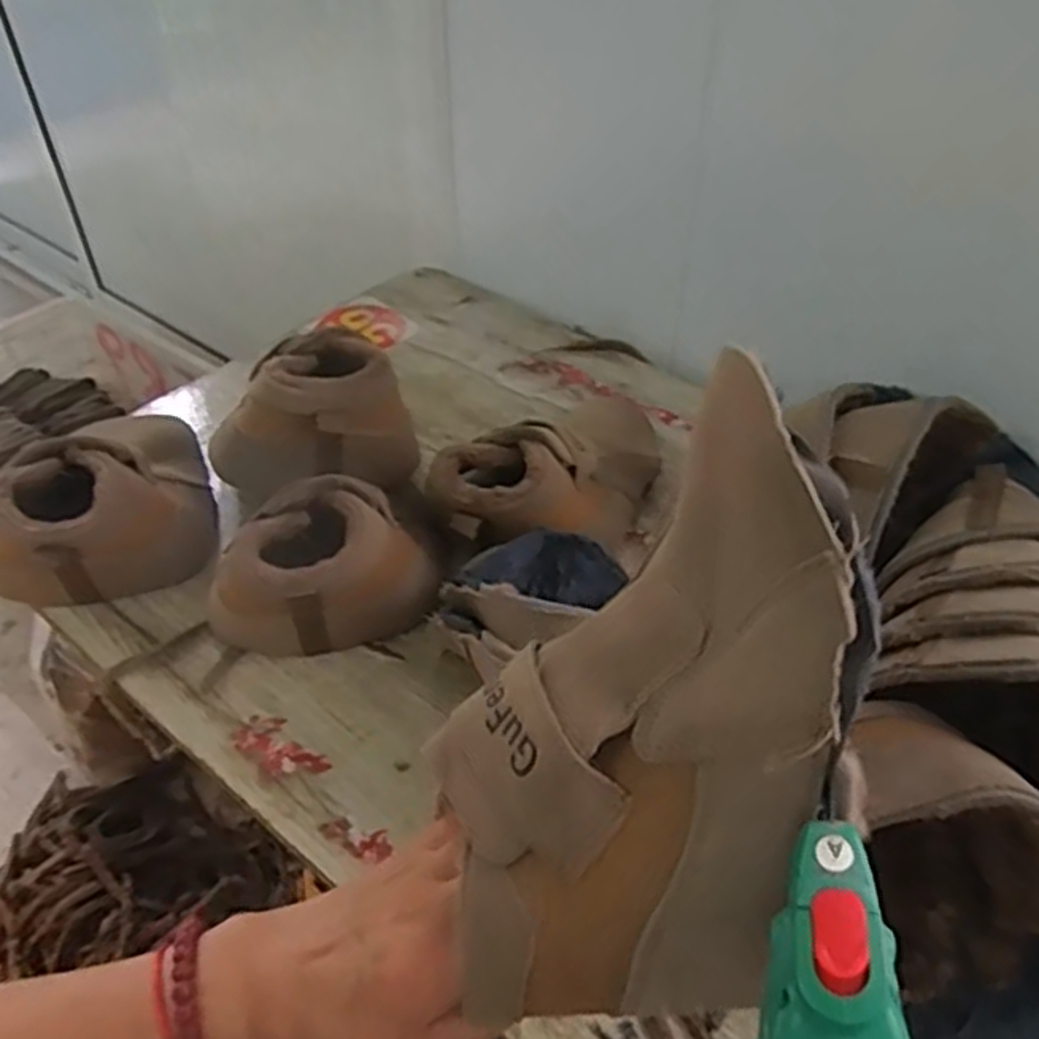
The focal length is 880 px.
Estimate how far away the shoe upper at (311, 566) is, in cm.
63.5
